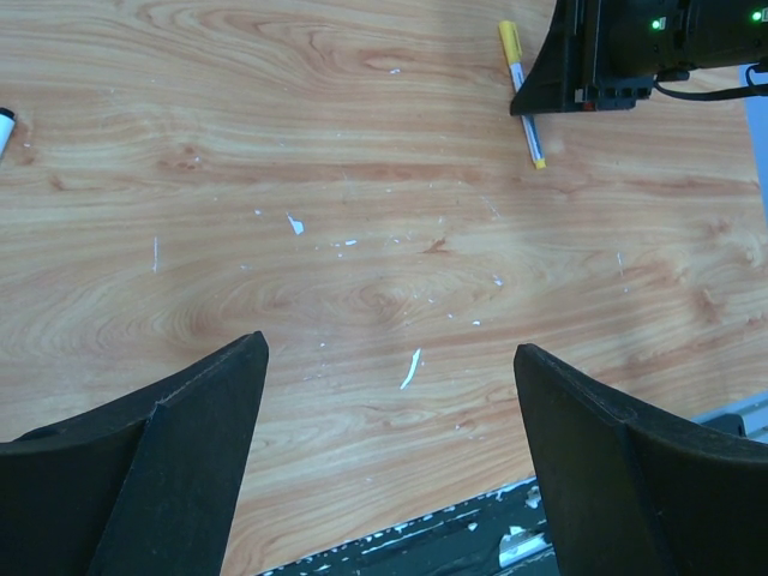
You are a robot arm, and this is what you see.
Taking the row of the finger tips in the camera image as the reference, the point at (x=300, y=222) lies above it.
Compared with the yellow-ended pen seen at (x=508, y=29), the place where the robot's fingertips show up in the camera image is lower.
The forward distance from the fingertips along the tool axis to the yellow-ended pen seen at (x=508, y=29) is 39 cm.
